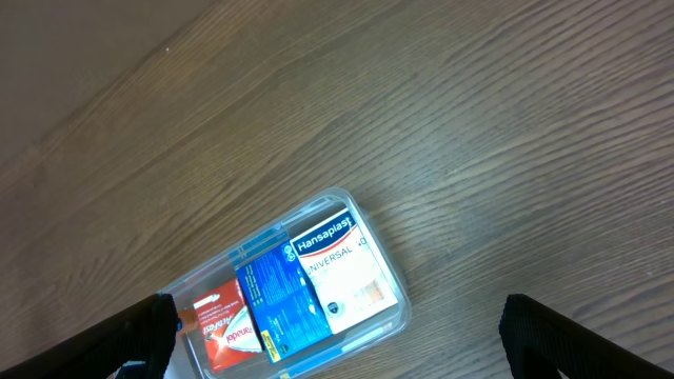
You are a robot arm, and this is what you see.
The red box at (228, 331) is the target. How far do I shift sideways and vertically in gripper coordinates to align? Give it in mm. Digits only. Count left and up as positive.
124, -242
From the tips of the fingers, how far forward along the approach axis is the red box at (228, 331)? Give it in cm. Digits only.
21.6
